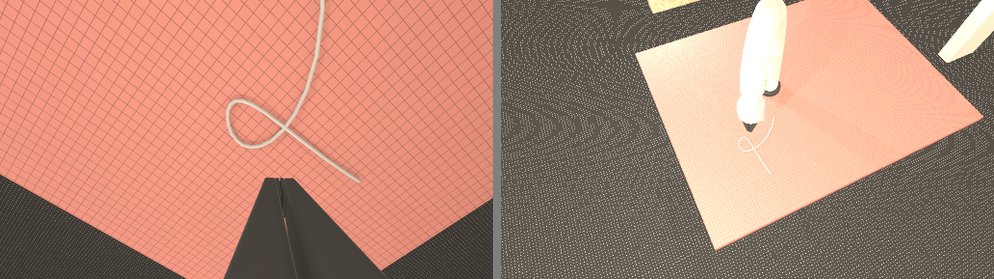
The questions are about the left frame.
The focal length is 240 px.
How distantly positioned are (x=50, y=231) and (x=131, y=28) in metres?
1.410

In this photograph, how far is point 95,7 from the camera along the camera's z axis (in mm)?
206

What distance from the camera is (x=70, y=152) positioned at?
260mm

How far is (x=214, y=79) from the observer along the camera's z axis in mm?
229

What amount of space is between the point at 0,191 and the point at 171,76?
1.389 m

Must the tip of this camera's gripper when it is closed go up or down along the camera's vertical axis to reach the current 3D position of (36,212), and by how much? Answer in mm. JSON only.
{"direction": "down", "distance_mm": 322}

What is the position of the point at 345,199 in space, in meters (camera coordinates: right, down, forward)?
(0.118, 0.072, 0.283)

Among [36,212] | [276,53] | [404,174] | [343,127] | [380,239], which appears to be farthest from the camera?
[36,212]

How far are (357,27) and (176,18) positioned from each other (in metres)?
0.160

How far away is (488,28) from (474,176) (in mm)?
157

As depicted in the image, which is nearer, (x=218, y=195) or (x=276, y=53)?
(x=276, y=53)

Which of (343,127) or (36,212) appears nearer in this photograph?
(343,127)

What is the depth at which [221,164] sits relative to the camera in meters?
0.265

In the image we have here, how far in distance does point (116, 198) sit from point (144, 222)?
0.046m

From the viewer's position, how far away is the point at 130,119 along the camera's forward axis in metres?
0.245

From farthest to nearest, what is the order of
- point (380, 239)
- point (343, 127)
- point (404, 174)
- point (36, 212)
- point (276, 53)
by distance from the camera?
1. point (36, 212)
2. point (380, 239)
3. point (404, 174)
4. point (343, 127)
5. point (276, 53)

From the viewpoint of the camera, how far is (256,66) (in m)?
0.225

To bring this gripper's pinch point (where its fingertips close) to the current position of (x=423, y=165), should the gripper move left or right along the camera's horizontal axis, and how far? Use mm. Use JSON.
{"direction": "right", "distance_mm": 179}

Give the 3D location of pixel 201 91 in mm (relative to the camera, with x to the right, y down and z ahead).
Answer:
(-44, -48, 234)

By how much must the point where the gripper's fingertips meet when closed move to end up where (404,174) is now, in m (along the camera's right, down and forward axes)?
(0.160, 0.011, 0.130)

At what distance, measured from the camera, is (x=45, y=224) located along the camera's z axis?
1.161 meters

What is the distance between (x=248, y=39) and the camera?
0.216 metres

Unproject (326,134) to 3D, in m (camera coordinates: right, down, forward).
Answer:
(0.084, -0.005, 0.251)

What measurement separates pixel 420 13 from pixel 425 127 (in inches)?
4.38

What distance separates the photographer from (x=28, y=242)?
1209mm

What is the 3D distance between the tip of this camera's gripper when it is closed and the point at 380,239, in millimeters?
248
